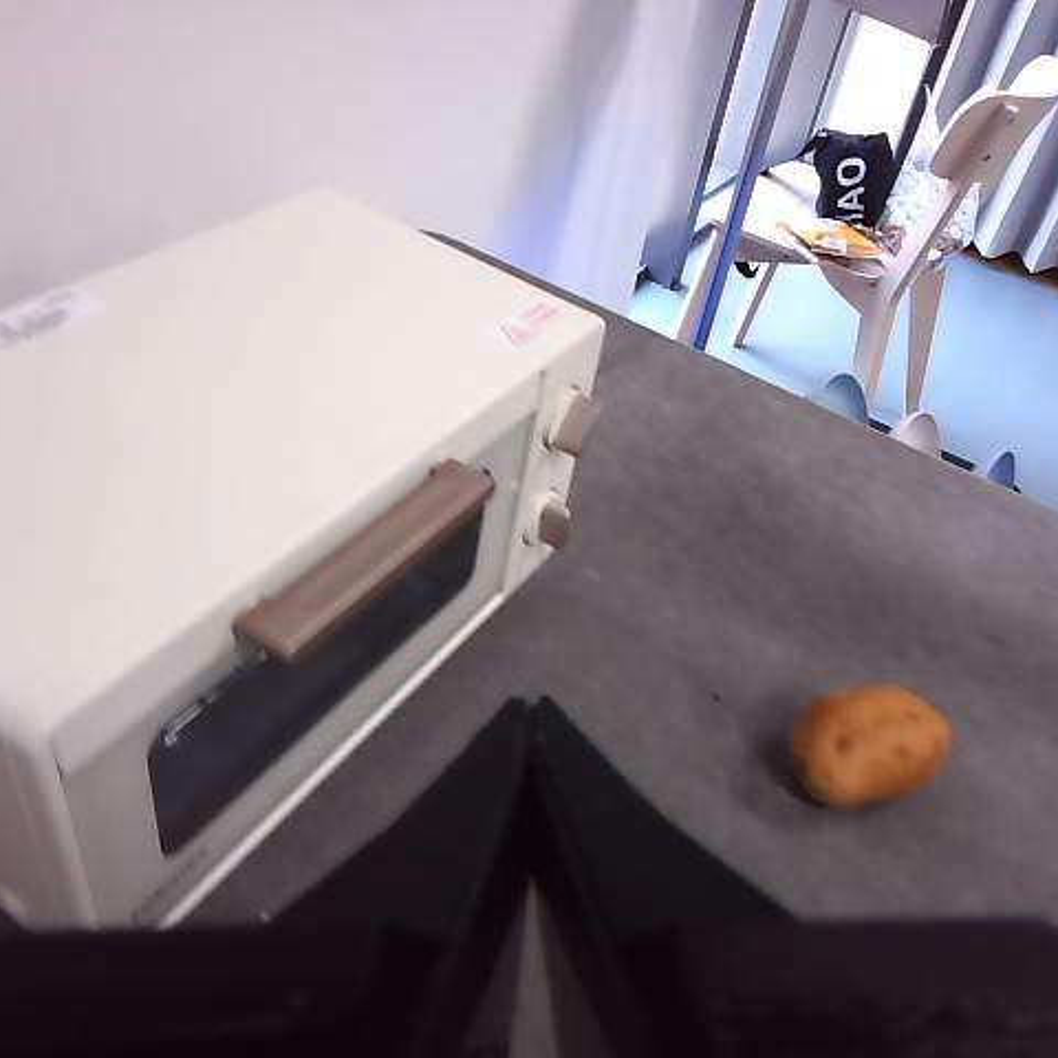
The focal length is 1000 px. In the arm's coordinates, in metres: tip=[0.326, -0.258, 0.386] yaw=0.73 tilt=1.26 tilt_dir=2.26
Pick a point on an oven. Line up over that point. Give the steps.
Oven: at (181, 532)
Spot straight below the gripper: below the image
Offset right in the image ≈ -0.114 m
Offset up in the image ≈ 0.216 m
Image right, in the arm's axes = (cos(yaw), sin(yaw)) = (cos(0.73), sin(0.73)) = (0.745, 0.667)
Image up, in the arm's axes = (-sin(yaw), cos(yaw)) = (-0.667, 0.745)
Move = offset right · image right + offset up · image up = -0.114 · (0.745, 0.667) + 0.216 · (-0.667, 0.745) = (-0.229, 0.085) m
Target = tip + move = (0.326, -0.258) + (-0.229, 0.085) = (0.097, -0.173) m
Distance to move = √((-0.229)² + 0.085²) = 0.244 m
Lined up already (within 0.02 m)? 0.244 ≥ 0.02, so no
